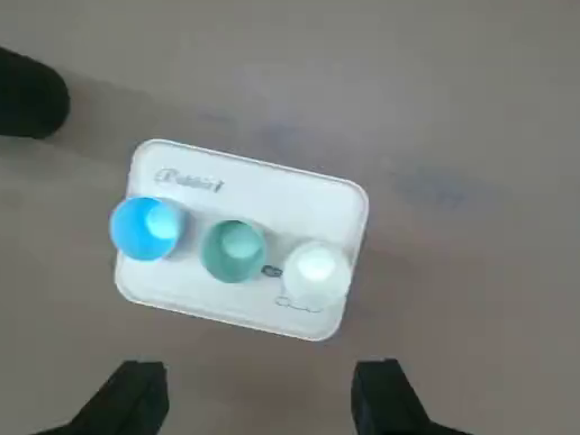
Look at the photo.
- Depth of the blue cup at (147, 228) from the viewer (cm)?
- Around 56.2 cm.
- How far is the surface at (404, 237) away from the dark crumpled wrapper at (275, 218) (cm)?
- This image doesn't seem to have a dark crumpled wrapper in it.
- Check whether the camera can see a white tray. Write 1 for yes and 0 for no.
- 1
